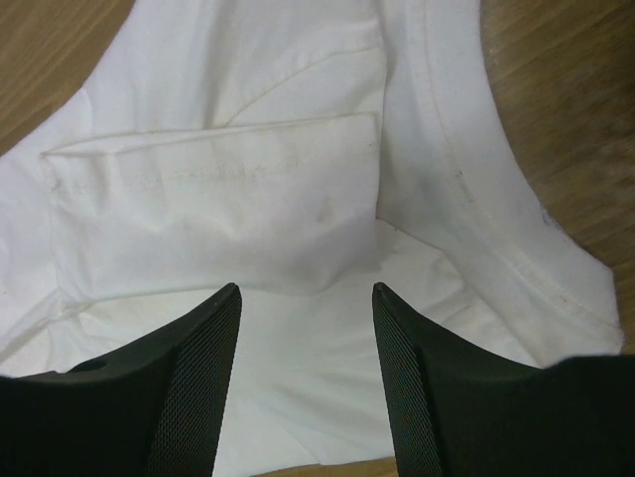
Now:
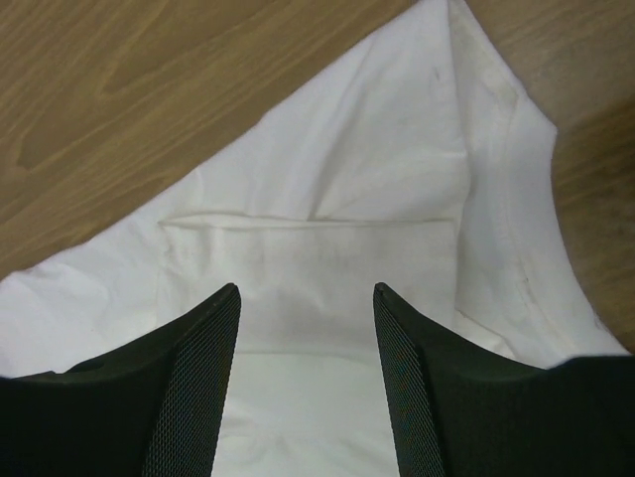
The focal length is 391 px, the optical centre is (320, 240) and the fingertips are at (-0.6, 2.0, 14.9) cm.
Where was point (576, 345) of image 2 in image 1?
[526, 251]
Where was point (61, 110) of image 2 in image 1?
out of view
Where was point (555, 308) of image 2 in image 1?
[497, 207]
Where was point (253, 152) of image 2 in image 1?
[131, 49]
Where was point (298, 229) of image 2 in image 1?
[193, 140]
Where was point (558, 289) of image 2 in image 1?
[499, 183]
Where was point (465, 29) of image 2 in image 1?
out of view
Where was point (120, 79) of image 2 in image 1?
out of view
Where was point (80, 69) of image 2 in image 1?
out of view
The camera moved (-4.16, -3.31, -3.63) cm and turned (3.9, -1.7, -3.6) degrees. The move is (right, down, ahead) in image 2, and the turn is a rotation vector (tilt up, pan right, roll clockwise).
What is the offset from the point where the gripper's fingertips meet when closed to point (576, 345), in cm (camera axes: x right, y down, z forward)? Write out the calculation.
Match in image 1: (526, 251)
Lens distortion: small
With the camera's turn undone = (526, 251) rotated by (-3.9, 1.7, 3.6) degrees = (540, 292)
Shift in y = 292 - 345 = -53 px
Pixels from centre = 292 - 240 = 52 px
Depth = (focal length * move down - pixels from centre * move ahead) / shift = (391 * (-3.31) - 52 * (-3.63)) / (-53) = (-1294.21 - (-188.76)) / (-53) = -1105.45 / (-53) = 20.9 cm
Right of the camera ~ 14.0 cm
Down from the camera ~ 5.6 cm
Offset = (right, down, depth) - fingertips = (14.0, 5.6, 20.9) - (-0.6, 2.0, 14.9) = (14.6, 3.6, 6.0) cm
Would the fingertips close on that exact spot? no
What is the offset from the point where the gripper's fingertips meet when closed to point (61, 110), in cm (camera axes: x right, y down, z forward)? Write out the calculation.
Match in image 1: out of view, so can't triangulate
Depth ~ 28.1 cm
Right of the camera ~ -18.9 cm
Down from the camera ~ -9.5 cm
Offset = (right, down, depth) - fingertips = (-18.9, -9.5, 28.1) - (-0.6, 2.0, 14.9) = (-18.3, -11.5, 13.2) cm
Would the fingertips close on that exact spot? no
